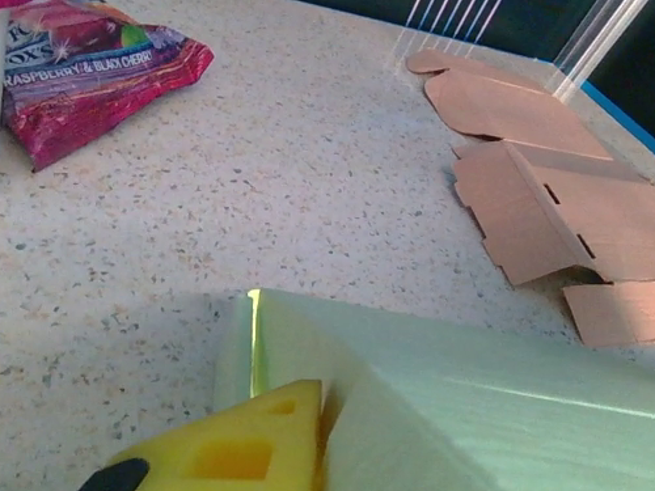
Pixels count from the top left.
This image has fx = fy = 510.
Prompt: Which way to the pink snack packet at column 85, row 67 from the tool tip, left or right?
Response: Left.

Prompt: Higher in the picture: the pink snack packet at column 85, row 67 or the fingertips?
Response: The pink snack packet at column 85, row 67.

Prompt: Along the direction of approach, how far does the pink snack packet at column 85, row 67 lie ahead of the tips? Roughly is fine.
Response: 17 centimetres.

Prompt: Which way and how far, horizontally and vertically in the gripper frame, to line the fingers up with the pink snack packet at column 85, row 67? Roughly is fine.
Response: Left 11 centimetres; up 3 centimetres.

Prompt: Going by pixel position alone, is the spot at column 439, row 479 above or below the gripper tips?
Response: Below.

